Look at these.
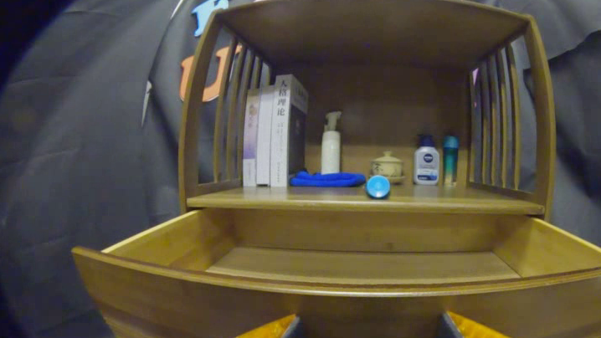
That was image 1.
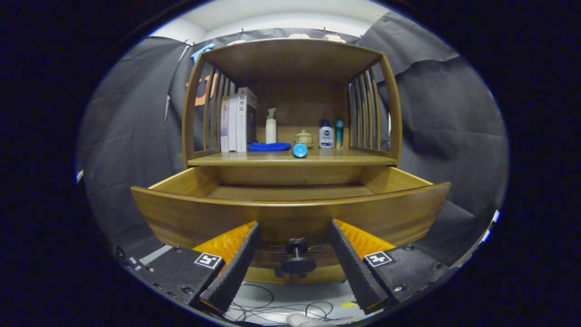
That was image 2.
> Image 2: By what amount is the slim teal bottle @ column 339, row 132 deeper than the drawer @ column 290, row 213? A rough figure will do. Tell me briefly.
Just about 474 mm.
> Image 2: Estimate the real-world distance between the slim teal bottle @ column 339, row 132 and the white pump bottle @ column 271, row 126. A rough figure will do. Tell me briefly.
Estimated: 295 mm.
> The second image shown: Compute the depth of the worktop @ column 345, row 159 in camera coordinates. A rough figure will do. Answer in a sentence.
It's 318 mm away.
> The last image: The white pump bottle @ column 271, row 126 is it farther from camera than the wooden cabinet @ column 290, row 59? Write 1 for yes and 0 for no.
1
